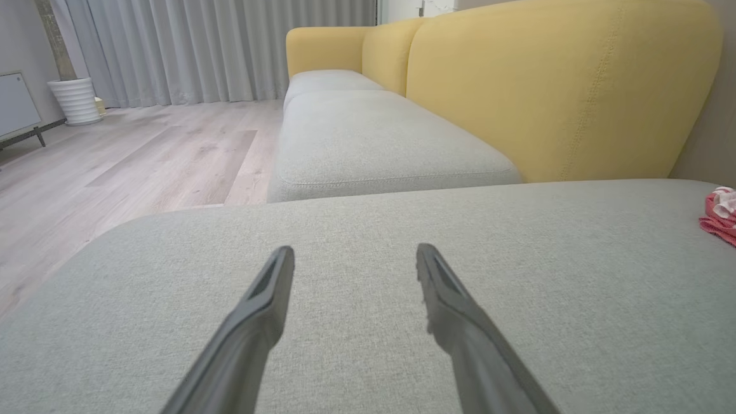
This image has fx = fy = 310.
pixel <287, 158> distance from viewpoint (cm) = 71.6
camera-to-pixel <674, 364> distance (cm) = 21.6
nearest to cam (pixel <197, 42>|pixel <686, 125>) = pixel <686, 125>
